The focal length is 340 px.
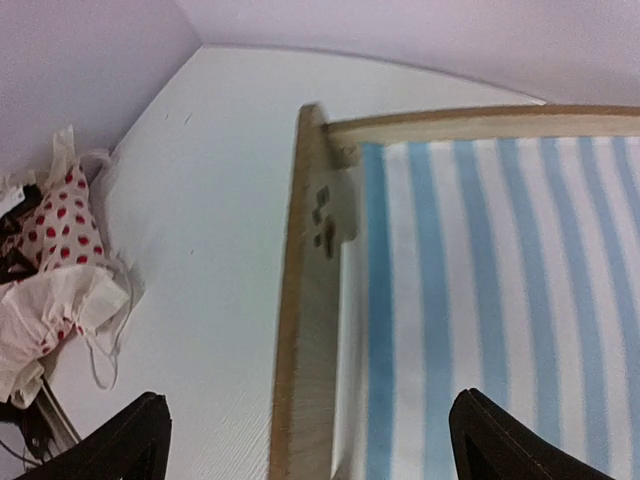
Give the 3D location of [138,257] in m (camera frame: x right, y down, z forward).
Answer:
(-0.252, 0.024, 0.454)

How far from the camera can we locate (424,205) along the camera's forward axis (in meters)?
0.257

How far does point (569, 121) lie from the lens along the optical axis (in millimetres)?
217

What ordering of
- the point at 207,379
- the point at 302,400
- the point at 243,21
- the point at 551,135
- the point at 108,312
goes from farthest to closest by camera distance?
1. the point at 243,21
2. the point at 108,312
3. the point at 207,379
4. the point at 551,135
5. the point at 302,400

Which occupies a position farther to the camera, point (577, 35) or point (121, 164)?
point (121, 164)

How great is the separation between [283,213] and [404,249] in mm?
193

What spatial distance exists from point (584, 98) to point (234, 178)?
48.3 centimetres

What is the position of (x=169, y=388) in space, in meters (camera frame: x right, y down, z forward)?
(-0.170, 0.175, 0.358)

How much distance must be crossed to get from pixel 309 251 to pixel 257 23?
0.520m

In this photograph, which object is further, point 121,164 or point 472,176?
point 121,164

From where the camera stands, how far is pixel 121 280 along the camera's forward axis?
0.446 metres

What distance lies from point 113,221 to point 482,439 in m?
0.579

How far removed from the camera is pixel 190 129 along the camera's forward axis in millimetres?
534

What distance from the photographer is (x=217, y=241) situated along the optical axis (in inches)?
16.54

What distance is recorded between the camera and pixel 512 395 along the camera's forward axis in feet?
0.614

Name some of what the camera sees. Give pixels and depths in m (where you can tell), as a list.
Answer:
- mattress (500, 300)
- footboard (305, 330): 0.192 m

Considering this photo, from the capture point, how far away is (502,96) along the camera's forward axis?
1.241 feet

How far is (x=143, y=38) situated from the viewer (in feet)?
1.840
